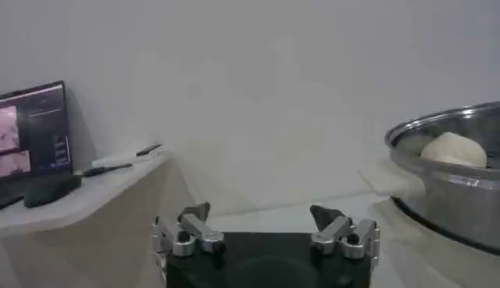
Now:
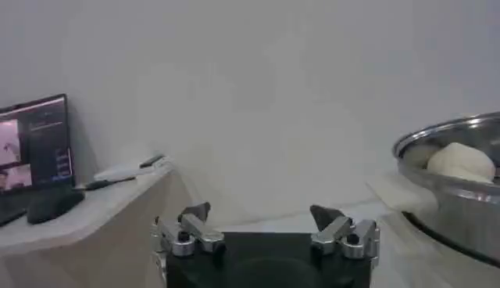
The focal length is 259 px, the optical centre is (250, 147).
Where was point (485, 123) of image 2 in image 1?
[478, 113]
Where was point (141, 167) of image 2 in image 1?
[137, 155]
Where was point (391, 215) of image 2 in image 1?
[381, 202]
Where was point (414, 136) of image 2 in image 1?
[408, 125]
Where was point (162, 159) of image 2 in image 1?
[159, 148]
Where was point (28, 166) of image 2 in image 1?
[27, 152]
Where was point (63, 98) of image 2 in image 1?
[61, 85]
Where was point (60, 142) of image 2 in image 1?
[58, 129]
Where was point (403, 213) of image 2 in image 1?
[392, 198]
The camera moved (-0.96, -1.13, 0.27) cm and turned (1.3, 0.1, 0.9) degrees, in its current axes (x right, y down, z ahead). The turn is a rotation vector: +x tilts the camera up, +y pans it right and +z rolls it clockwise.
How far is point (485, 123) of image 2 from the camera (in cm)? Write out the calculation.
Same point in image 1: (478, 113)
Lens distortion: small
Corrected for the turn = (478, 113) rotated by (-1.3, -0.1, -0.9) degrees = (476, 115)
Disparity in x = 476 - 485 = -9 px, too small to triangulate
Depth by eye ≈ 38.6 cm
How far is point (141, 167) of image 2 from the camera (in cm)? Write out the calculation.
Same point in image 1: (137, 155)
Lens distortion: small
Corrected for the turn = (137, 155) rotated by (-1.3, -0.1, -0.9) degrees = (137, 163)
Disparity in x = 137 - 141 = -4 px, too small to triangulate
Depth by eye ≈ 63.8 cm
